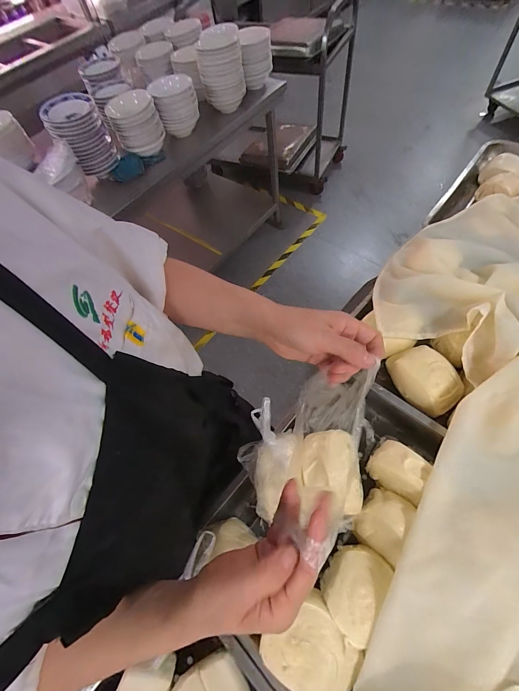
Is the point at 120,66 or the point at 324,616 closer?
the point at 324,616

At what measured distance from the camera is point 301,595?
0.241 m

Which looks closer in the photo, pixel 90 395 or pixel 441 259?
pixel 90 395

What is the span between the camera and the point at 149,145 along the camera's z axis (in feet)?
3.863

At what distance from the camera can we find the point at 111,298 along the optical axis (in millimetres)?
279

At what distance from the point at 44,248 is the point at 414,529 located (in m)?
0.497

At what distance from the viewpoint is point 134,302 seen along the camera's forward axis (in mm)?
306

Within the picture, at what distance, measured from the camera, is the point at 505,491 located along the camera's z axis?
15.31 inches

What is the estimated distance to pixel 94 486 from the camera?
0.812 ft

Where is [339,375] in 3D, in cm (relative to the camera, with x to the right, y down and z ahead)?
(8.8, 3.3, 33.0)

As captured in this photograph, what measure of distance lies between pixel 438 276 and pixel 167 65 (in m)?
1.564

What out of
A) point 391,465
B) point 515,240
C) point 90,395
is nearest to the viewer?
point 90,395

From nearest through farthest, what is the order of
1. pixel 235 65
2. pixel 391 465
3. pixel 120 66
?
pixel 391 465
pixel 235 65
pixel 120 66

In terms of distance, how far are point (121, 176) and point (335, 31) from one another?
5.628 feet

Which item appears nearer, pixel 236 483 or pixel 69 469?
pixel 69 469

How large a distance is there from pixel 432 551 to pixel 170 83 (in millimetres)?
1630

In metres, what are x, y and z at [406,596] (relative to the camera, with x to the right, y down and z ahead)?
(0.174, 0.298, 0.357)

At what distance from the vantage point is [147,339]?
31.4 centimetres

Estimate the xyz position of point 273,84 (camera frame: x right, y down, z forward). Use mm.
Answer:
(67, -1275, 1469)

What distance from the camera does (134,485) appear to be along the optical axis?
0.914 feet

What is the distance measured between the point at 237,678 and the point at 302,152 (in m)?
2.840

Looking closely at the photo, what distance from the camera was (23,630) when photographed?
218mm

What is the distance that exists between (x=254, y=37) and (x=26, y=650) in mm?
1905
